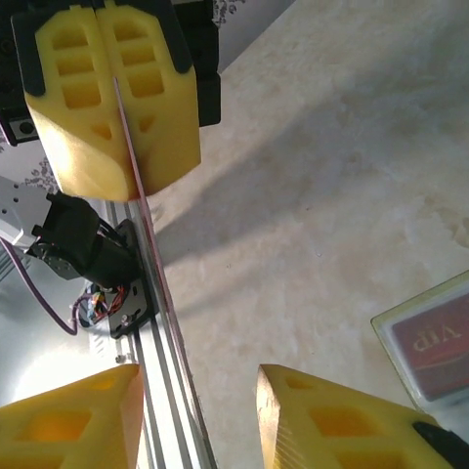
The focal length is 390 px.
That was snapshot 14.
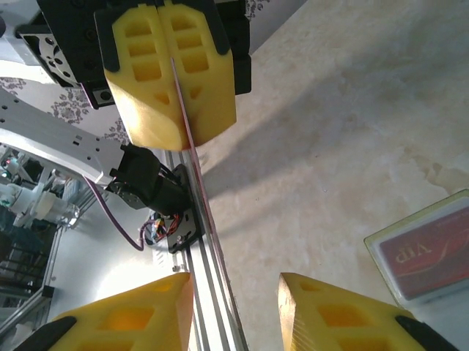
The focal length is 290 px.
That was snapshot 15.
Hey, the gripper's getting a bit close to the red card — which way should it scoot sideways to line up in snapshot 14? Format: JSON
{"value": "right"}
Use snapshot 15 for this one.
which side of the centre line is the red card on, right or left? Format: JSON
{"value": "right"}
